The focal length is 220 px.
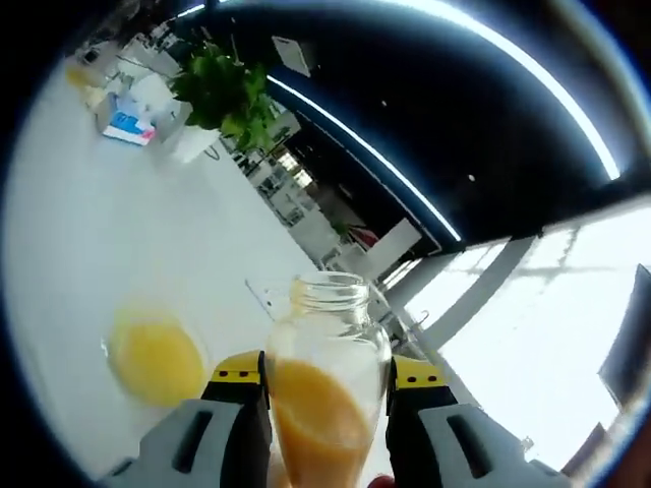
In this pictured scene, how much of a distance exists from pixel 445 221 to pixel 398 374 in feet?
13.30

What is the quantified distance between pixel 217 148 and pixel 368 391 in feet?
4.06

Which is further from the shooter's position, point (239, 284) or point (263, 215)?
point (263, 215)

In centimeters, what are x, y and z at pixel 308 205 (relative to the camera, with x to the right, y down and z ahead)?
(-56.9, -96.9, 455.0)

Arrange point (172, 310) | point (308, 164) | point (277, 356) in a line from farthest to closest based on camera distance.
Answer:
point (308, 164), point (172, 310), point (277, 356)

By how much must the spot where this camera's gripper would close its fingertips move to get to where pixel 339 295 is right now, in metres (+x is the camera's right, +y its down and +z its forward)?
(-0.010, -0.036, -0.033)

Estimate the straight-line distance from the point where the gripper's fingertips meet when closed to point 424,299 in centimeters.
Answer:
363.7

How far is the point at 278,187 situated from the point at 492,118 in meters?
4.29

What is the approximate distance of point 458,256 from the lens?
3818 mm

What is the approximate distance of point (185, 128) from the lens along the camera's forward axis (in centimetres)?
36.2

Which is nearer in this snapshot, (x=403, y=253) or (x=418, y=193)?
(x=418, y=193)

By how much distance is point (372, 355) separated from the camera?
0.09 metres

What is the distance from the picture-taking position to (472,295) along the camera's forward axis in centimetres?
202.0

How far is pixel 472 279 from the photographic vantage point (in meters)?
2.46

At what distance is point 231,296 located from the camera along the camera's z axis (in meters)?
0.30

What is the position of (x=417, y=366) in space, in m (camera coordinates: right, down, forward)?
(0.038, 0.054, 0.085)

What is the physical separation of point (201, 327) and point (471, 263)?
3602mm

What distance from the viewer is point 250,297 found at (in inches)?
13.47

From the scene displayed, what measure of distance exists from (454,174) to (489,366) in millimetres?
2559

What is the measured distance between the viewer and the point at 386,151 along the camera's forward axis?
11.786ft

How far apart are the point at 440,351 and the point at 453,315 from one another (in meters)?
0.56

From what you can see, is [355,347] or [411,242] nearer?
[355,347]

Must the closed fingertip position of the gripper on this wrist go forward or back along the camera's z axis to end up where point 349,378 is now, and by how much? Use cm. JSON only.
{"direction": "back", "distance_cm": 4.8}

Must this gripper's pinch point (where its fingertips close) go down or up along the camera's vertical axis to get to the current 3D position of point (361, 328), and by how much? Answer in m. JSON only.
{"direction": "up", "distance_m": 0.020}

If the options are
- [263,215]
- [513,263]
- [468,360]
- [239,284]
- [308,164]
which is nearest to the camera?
[239,284]

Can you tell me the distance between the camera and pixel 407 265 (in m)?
5.76

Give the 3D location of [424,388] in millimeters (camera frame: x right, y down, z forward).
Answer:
(35, 55, 67)
